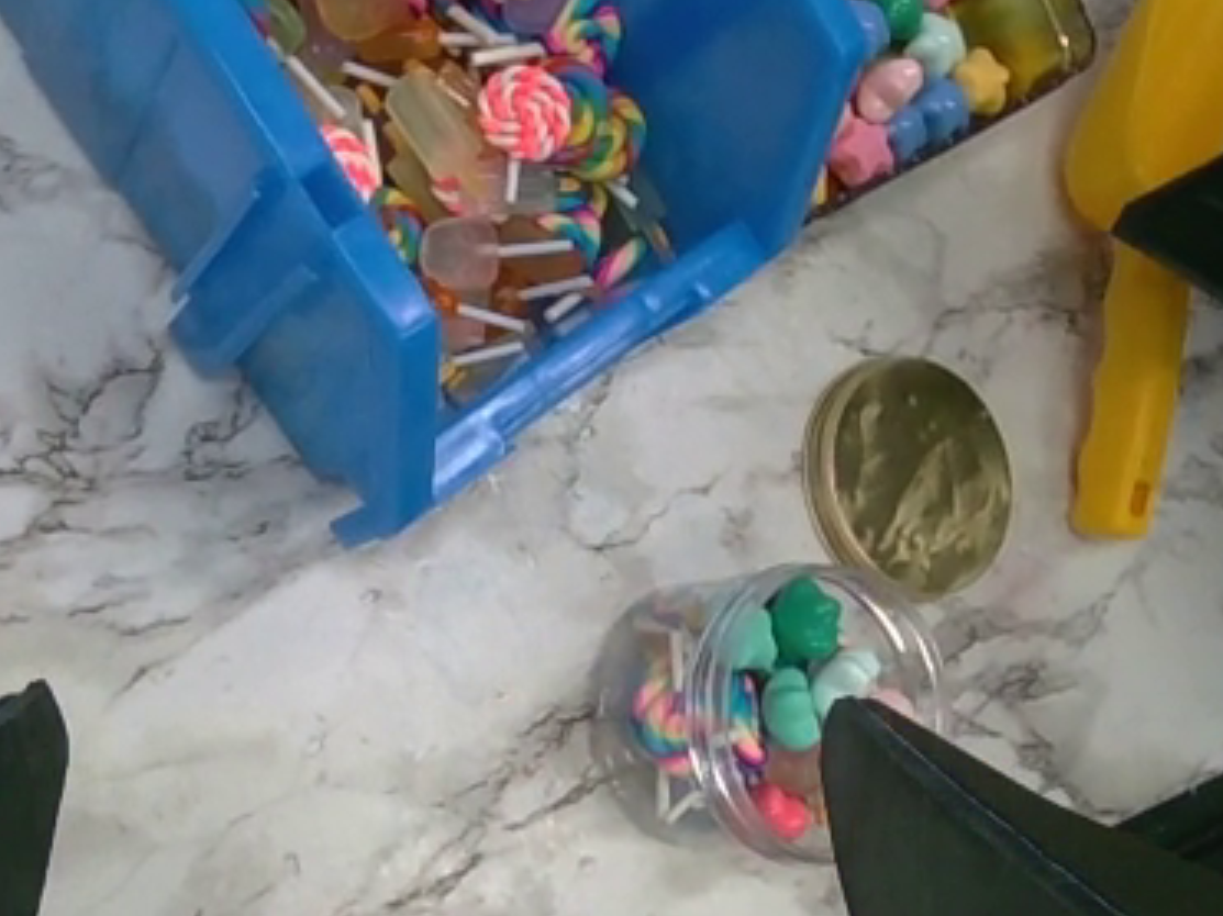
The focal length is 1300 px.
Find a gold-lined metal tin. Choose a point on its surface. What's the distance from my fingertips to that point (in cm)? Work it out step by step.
Where the fingertips would meet: pixel (440, 727), depth ≈ 14.9 cm
Gold-lined metal tin: pixel (908, 482), depth ≈ 43.6 cm
Forward = object depth − fingertip depth = 43.6 − 14.9 = 28.7 cm
Right of the fingertips ≈ 14.5 cm
Down from the fingertips ≈ -4.6 cm
Total distance = √(forward² + right² + down²) = √(28.7² + 14.5² + (-4.6)²) = 32.5 cm
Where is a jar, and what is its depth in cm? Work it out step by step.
Pixel: (726, 677)
Opposite edges: (769, 571), (769, 855)
Span in the image = 855 − 571 = 284 px
True span ≈ 7.7 cm
Distance = focal length × true span ÷ span in the image = 1300 × 7.7 ÷ 284 = 35.2 cm
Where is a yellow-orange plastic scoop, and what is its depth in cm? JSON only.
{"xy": [1158, 116], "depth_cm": 46.6}
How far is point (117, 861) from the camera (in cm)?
32.1
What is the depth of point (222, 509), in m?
0.34
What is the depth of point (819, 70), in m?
0.31
